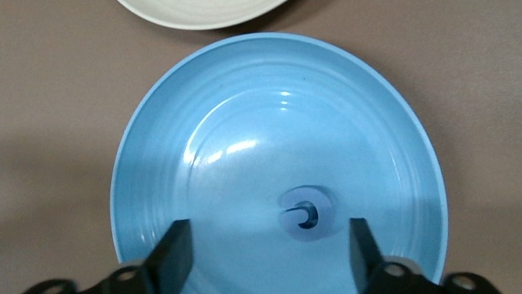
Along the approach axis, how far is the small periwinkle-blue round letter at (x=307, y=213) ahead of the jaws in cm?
About 4.1 centimetres.
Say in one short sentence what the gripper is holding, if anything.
The gripper isn't holding anything.
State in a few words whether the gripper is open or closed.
Open
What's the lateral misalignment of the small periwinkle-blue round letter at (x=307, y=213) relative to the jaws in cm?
1.9 centimetres right.
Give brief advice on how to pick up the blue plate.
Grasp it by the rim
